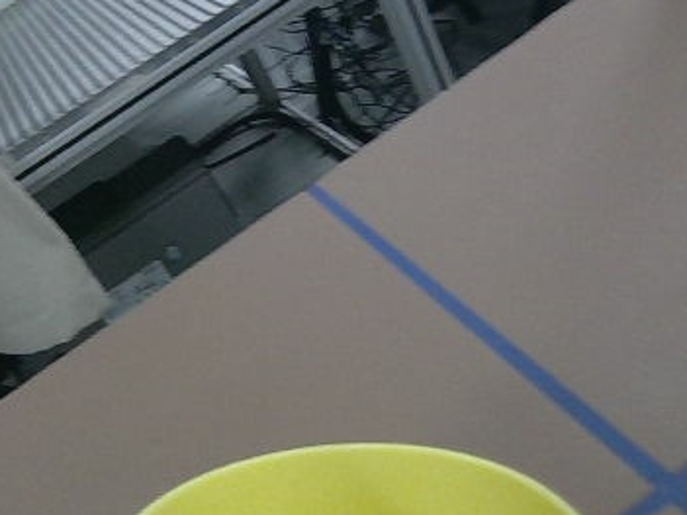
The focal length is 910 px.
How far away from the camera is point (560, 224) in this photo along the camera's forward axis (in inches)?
20.71

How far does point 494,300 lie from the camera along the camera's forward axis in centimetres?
50.3

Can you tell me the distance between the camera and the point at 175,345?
0.585m

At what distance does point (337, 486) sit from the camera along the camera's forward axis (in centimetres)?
16.2

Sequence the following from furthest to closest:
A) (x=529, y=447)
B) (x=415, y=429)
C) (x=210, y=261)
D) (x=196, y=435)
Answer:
(x=210, y=261) > (x=196, y=435) > (x=415, y=429) > (x=529, y=447)

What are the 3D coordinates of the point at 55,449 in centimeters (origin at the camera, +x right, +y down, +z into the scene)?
(-17.9, 12.0, 55.9)

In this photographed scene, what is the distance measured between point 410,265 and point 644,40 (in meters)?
0.232

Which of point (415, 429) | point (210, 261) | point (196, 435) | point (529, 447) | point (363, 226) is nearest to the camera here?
point (529, 447)

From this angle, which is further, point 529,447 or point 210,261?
point 210,261

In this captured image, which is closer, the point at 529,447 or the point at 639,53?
the point at 529,447

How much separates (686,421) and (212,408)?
25.7 centimetres

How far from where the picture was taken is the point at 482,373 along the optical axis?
0.472 metres

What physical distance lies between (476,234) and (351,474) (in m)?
0.397

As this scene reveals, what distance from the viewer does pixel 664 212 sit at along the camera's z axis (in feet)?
1.647

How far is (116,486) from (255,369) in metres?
0.104

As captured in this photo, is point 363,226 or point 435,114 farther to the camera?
point 435,114

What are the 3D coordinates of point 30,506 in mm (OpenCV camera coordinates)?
(-186, 148, 532)

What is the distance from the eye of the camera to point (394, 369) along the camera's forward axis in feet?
1.627

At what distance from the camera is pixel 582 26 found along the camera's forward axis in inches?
26.18

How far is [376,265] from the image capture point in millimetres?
563

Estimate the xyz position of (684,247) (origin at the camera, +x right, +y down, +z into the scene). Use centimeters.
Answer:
(17.5, -0.5, 48.0)

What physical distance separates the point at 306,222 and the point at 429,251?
0.348 ft

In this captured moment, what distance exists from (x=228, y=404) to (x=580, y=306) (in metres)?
0.205
